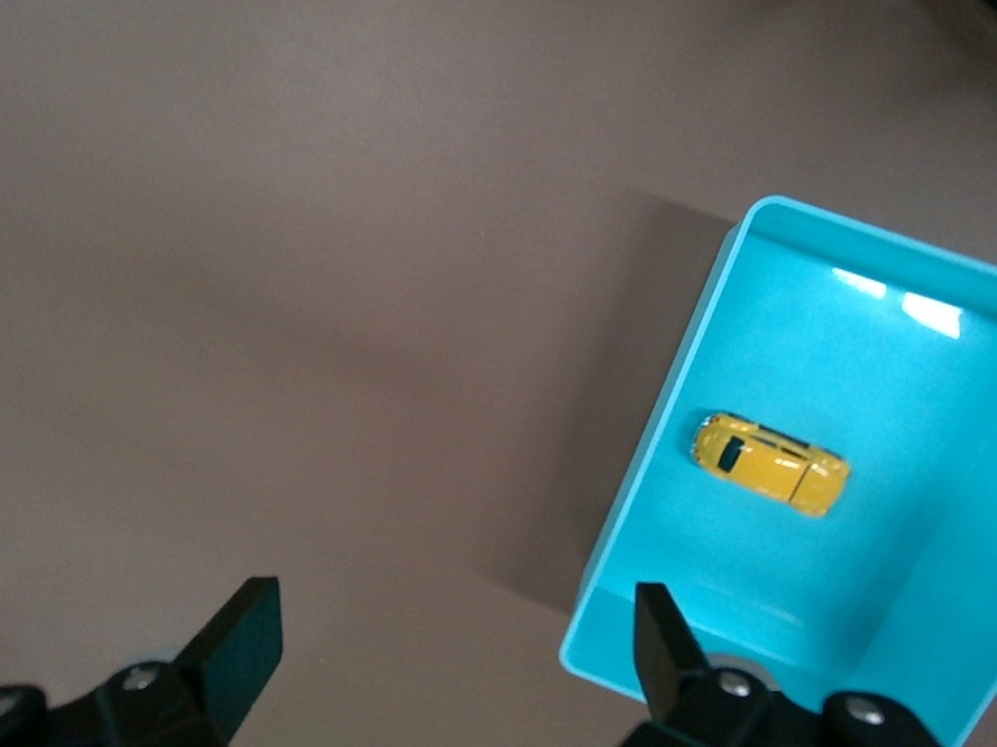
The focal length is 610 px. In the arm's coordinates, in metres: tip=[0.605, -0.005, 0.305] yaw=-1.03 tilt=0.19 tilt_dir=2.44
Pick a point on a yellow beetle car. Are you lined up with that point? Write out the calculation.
Yellow beetle car: at (784, 467)
Where the gripper would land: (557, 383)
Gap right in the picture ≈ 0.160 m
Gap up in the picture ≈ -0.050 m
Picture right, in the arm's axes = (cos(yaw), sin(yaw)) = (cos(-1.03), sin(-1.03)) = (0.515, -0.857)
Picture up, in the arm's axes = (-sin(yaw), cos(yaw)) = (0.857, 0.515)
Move = gap right × picture right + gap up × picture up = 0.160 × (0.515, -0.857) + (-0.050) × (0.857, 0.515) = (0.040, -0.163) m
Goal = tip + move = (0.605, -0.005) + (0.040, -0.163) = (0.645, -0.168) m
Length of the move = √(0.040² + (-0.163)²) = 0.168 m
Lined up (within 0.02 m)? 0.168 ≥ 0.02, so no
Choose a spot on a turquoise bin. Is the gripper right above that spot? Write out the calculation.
Turquoise bin: at (838, 330)
Where the gripper would land: (557, 383)
Gap right in the picture ≈ 0.197 m
Gap up in the picture ≈ 0.042 m
Picture right, in the arm's axes = (cos(yaw), sin(yaw)) = (cos(-1.03), sin(-1.03)) = (0.515, -0.857)
Picture up, in the arm's axes = (-sin(yaw), cos(yaw)) = (0.857, 0.515)
Move = gap right × picture right + gap up × picture up = 0.197 × (0.515, -0.857) + 0.042 × (0.857, 0.515) = (0.137, -0.147) m
Goal = tip + move = (0.605, -0.005) + (0.137, -0.147) = (0.742, -0.152) m
Length of the move = √(0.137² + (-0.147)²) = 0.201 m
Lined up (within 0.02 m)? 0.201 ≥ 0.02, so no
